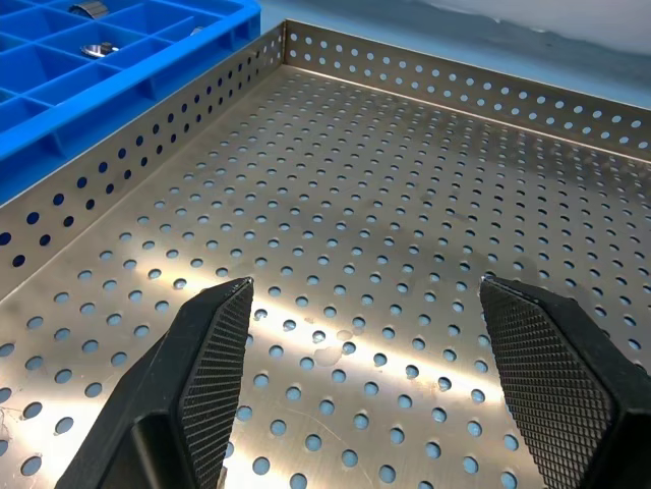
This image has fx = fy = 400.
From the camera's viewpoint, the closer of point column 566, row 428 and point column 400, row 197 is point column 566, row 428.
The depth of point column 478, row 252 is 25.9 cm.
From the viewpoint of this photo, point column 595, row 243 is 27.5 cm away.
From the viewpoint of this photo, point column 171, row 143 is 29.0 cm away.
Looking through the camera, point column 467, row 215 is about 28.4 cm away.
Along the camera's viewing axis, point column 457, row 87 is 38.1 cm out.
